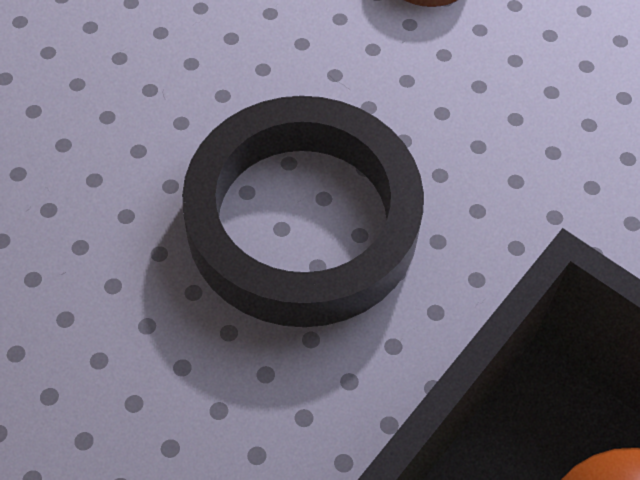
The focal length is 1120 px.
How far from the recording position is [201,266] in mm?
483

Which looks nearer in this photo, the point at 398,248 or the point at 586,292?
the point at 586,292

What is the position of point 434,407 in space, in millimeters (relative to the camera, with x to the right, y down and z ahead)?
(39, 58, 386)

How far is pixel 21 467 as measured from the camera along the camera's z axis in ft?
1.473

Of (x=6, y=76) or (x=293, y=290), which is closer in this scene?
(x=293, y=290)

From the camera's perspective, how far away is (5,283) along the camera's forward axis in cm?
48.8

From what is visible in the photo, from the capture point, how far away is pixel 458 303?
48.9 cm

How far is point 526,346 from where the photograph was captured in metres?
0.472

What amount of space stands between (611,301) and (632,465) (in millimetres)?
61

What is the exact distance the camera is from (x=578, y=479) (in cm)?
39.7

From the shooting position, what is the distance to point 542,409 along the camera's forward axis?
1.519 ft

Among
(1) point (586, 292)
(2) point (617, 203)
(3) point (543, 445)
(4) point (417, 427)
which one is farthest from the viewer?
(2) point (617, 203)

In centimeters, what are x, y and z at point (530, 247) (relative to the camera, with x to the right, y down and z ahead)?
(9.4, 0.3, 50.3)

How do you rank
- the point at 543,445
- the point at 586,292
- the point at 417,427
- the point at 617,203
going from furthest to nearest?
the point at 617,203
the point at 543,445
the point at 586,292
the point at 417,427

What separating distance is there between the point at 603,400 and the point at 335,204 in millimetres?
146

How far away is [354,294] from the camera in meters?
0.464

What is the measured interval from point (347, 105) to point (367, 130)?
1.6cm

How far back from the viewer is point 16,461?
450 millimetres

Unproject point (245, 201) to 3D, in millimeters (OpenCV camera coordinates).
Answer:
(-34, -18, 511)

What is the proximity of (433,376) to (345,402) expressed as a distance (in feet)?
0.128

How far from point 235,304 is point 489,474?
0.419 feet

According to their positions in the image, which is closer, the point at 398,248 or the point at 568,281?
the point at 568,281

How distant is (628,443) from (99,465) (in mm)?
214
